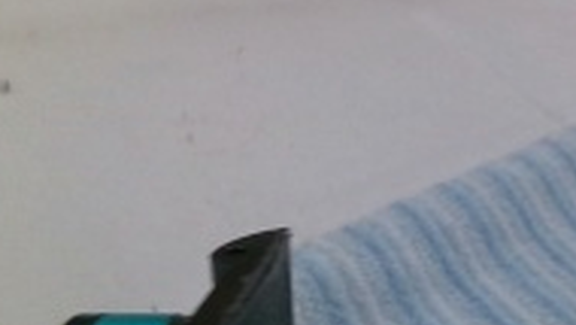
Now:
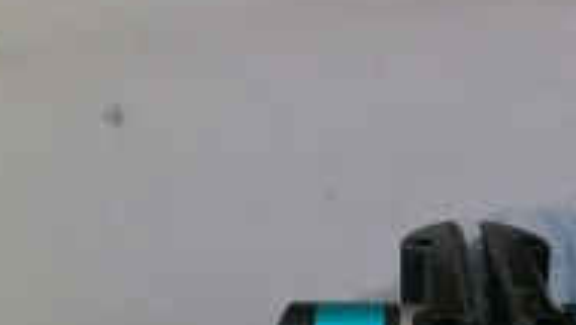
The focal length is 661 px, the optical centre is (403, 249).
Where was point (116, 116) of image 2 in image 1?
[5, 88]
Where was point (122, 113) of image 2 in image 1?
[10, 86]
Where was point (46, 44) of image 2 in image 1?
out of view
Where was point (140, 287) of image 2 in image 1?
[20, 200]
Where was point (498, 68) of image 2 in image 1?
[347, 51]
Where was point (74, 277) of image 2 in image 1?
out of view
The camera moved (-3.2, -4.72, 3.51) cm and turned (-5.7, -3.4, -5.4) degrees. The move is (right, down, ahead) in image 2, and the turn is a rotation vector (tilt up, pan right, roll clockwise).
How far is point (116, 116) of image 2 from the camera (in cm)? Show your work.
Same point in image 1: (5, 88)
Lens distortion: small
Corrected for the turn = (5, 88) rotated by (5.7, 3.4, 5.4) degrees = (65, -12)
Parallax in y = -12 − 116 = -128 px
Pixels from centre = -12 − 249 = -261 px
Depth = (focal length × move down − pixels from centre × move ahead) / parallax = (661 × (-4.72) − (-261) × 3.51) / (-128) = (-3119.92 − (-916.11)) / (-128) = -2203.81 / (-128) = 17.2 cm
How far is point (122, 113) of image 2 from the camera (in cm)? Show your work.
Same point in image 1: (10, 86)
Lens distortion: small
Corrected for the turn = (10, 86) rotated by (5.7, 3.4, 5.4) degrees = (70, -14)
Parallax in y = -14 − 113 = -127 px
Pixels from centre = -14 − 249 = -263 px
Depth = (focal length × move down − pixels from centre × move ahead) / parallax = (661 × (-4.72) − (-263) × 3.51) / (-127) = (-3119.92 − (-923.13)) / (-127) = -2196.79 / (-127) = 17.3 cm
